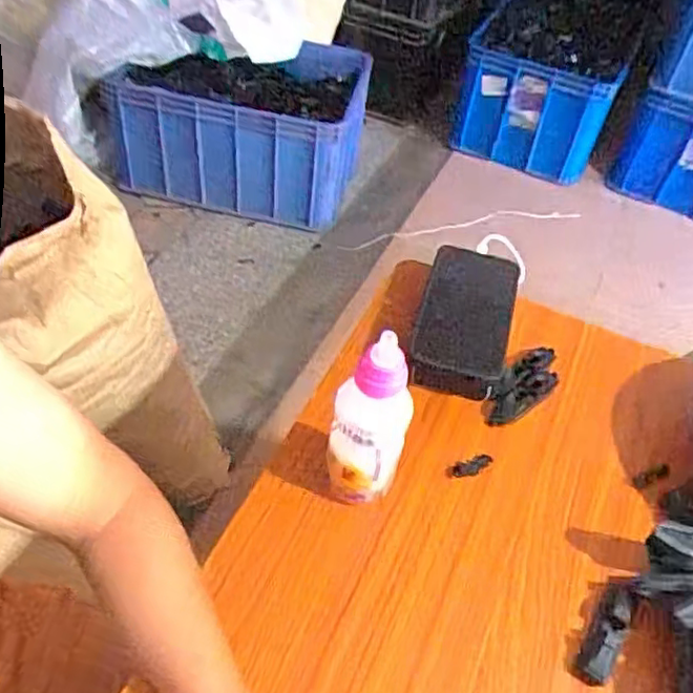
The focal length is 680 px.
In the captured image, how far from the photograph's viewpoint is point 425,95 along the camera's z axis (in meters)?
2.383

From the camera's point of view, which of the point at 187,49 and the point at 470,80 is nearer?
the point at 187,49

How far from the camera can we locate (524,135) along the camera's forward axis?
7.302ft

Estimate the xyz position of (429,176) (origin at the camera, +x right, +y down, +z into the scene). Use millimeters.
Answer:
(311, -632, 2526)

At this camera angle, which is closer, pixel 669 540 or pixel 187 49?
pixel 669 540

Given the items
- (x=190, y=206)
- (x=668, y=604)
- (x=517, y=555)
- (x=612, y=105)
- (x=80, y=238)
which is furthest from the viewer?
(x=612, y=105)

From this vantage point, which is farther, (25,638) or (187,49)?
(187,49)

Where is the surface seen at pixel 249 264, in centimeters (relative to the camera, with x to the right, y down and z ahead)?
(-24.5, -20.8, 170.7)

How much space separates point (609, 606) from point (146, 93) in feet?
5.271

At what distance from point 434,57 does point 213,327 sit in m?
1.269

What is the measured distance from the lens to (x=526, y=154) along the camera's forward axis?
7.474 feet

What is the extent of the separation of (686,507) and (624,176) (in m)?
1.954

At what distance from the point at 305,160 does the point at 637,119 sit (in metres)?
1.095

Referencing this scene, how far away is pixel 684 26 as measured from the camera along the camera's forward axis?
1.708 m

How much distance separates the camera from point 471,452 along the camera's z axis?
0.552 meters

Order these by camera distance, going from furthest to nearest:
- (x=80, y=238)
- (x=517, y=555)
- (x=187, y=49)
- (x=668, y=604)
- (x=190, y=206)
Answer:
1. (x=190, y=206)
2. (x=187, y=49)
3. (x=80, y=238)
4. (x=517, y=555)
5. (x=668, y=604)

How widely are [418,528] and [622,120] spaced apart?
2.009 metres

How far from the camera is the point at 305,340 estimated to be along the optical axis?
59.60 inches

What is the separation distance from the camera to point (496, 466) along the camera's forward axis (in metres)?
0.547

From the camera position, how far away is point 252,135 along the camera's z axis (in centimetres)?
167.7

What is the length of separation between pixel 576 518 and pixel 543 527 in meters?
0.030

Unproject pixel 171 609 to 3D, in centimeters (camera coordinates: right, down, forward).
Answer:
(-10.4, 15.6, 40.2)

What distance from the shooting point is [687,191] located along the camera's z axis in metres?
2.109
